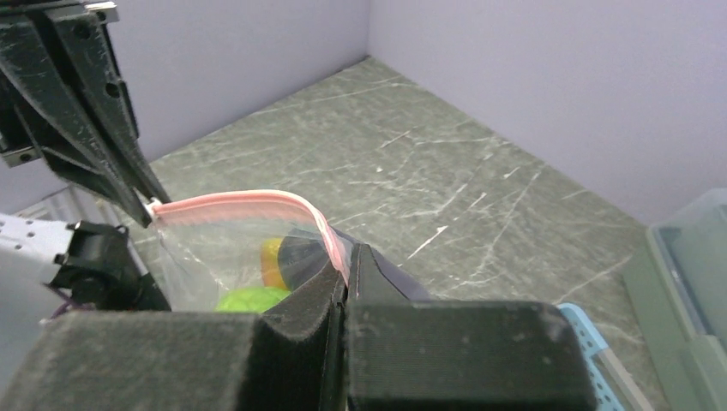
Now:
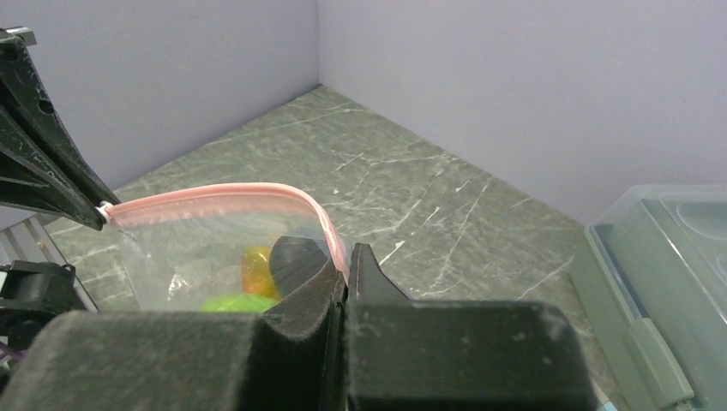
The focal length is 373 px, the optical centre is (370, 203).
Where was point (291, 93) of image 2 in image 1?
[339, 64]
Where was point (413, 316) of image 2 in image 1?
on the gripper
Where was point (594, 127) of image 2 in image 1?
[670, 118]
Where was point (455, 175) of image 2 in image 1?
[505, 161]
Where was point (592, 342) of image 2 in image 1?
[641, 350]
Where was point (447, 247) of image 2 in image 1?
[490, 235]
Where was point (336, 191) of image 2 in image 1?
[379, 169]
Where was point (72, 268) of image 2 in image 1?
[126, 229]
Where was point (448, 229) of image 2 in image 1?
[494, 218]
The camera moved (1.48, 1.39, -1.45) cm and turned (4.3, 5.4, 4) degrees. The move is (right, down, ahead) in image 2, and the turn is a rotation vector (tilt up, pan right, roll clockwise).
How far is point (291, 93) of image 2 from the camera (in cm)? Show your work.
In image 1: (339, 64)
Lens distortion: small
With the camera's turn undone = (339, 64) rotated by (-4.3, -5.4, -4) degrees = (296, 97)
Parallax in x = 296 - 291 = 5 px, too small to triangulate
Estimated depth ~ 101.3 cm
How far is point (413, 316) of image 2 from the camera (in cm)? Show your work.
In image 1: it moves with the camera, so can't triangulate
Estimated depth ~ 3.3 cm
